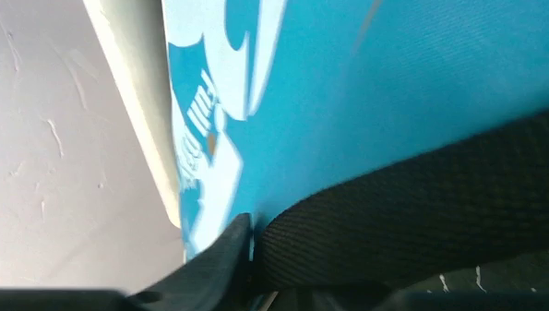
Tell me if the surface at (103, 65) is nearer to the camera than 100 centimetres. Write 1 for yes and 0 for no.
1

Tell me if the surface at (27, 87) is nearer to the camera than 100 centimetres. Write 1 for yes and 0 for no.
1

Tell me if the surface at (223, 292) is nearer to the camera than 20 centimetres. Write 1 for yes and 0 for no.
1

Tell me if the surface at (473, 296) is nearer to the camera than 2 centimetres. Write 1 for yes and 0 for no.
0

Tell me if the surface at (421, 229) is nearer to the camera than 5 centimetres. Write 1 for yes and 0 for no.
0

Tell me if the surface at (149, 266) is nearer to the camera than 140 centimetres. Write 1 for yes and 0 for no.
1

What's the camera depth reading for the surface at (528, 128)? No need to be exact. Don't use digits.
seven centimetres

